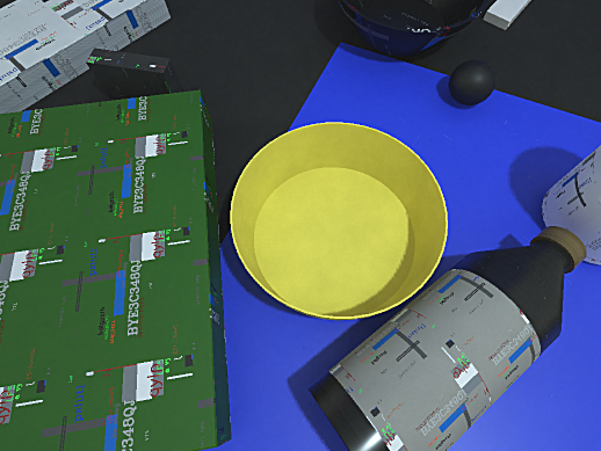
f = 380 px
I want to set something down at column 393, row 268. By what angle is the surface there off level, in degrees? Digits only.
0
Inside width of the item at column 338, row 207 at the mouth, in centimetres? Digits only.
14
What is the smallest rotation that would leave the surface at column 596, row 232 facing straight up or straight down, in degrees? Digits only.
90
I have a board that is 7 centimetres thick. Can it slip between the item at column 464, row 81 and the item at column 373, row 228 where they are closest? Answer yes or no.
Yes
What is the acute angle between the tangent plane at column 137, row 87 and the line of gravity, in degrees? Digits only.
0
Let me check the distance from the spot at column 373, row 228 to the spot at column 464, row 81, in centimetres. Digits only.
16
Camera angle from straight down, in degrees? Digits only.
24
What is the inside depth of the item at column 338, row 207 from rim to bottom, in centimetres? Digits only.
5
